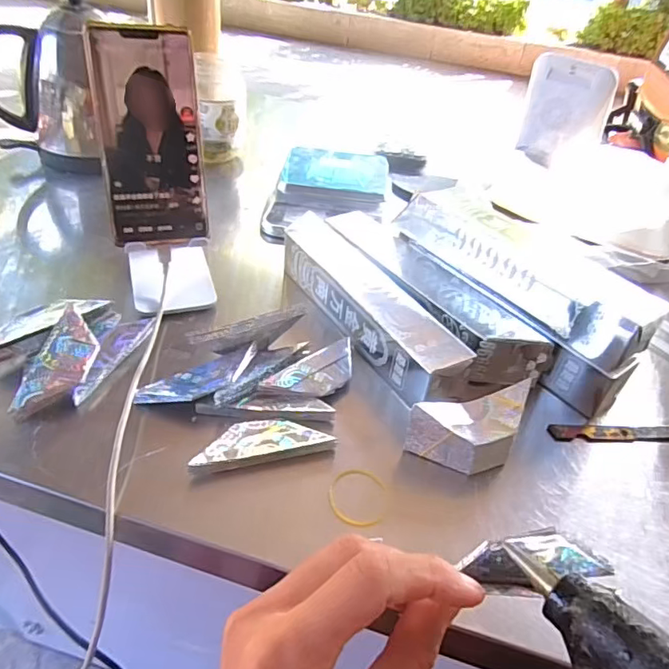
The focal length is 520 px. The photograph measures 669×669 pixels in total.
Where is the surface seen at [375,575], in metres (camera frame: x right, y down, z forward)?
(0.014, 0.082, 0.176)

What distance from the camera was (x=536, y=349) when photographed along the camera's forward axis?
0.369 m

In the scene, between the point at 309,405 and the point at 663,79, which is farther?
the point at 663,79

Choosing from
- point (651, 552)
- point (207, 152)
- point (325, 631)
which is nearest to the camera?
point (325, 631)

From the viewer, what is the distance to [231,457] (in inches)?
12.16

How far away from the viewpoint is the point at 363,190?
0.559 meters

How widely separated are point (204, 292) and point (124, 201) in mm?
91

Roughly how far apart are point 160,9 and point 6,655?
0.751 m

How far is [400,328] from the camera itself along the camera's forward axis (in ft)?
1.193

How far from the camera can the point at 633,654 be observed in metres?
0.152

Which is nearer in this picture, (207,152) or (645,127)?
(207,152)

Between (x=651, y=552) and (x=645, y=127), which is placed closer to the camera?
(x=651, y=552)

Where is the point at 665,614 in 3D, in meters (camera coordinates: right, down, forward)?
(0.175, 0.148, 0.274)

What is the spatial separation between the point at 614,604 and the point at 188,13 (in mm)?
707

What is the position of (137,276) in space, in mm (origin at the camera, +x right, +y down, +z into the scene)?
(-166, -49, 435)

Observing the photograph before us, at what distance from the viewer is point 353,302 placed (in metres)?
0.389

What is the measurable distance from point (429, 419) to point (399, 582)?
0.479 ft

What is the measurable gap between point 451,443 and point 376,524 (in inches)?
2.65

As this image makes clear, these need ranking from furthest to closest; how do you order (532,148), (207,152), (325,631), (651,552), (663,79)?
(663,79) → (532,148) → (207,152) → (651,552) → (325,631)

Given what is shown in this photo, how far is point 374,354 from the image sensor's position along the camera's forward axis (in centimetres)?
38.1

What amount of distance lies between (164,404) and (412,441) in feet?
0.536

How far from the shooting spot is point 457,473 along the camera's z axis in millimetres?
328

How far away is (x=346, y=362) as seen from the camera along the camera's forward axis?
1.235ft
